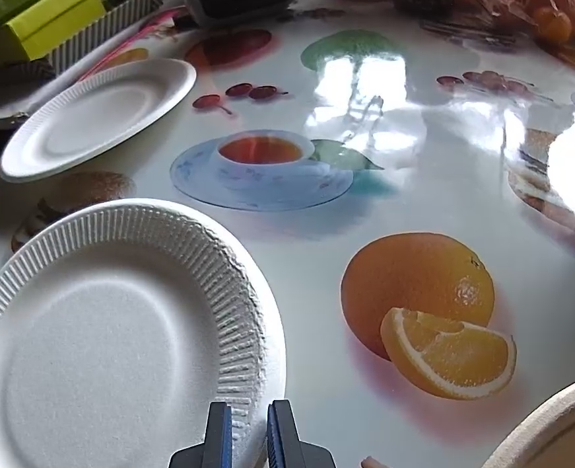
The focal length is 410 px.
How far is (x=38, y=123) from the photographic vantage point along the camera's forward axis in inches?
12.45

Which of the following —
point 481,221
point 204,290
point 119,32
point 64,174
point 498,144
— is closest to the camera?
point 204,290

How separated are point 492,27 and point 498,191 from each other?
9.74 inches

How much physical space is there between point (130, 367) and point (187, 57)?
305 millimetres

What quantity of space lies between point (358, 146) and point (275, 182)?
0.172 ft

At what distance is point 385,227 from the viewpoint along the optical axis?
0.185 meters

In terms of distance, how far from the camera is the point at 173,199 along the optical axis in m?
0.223

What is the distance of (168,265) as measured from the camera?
0.168 meters

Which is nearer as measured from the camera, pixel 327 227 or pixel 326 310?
pixel 326 310

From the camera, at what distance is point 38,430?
136mm

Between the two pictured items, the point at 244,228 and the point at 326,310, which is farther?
the point at 244,228

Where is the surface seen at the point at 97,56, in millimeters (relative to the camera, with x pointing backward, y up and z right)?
(-488, 261, -252)

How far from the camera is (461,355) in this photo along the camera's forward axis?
5.49 inches

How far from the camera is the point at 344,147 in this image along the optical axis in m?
0.226

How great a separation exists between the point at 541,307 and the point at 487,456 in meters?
0.067

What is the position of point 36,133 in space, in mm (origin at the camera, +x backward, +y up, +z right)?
(-306, 99, -217)

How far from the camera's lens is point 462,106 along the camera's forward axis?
240 mm

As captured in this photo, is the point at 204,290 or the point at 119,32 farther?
the point at 119,32

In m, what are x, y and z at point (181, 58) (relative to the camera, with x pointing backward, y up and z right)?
(-0.358, 0.173, -0.095)

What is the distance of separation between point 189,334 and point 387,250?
0.091 metres

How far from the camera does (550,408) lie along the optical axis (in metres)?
0.082

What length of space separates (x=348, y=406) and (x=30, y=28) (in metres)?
0.578

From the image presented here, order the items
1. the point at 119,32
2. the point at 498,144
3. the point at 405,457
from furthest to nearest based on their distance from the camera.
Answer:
1. the point at 119,32
2. the point at 498,144
3. the point at 405,457
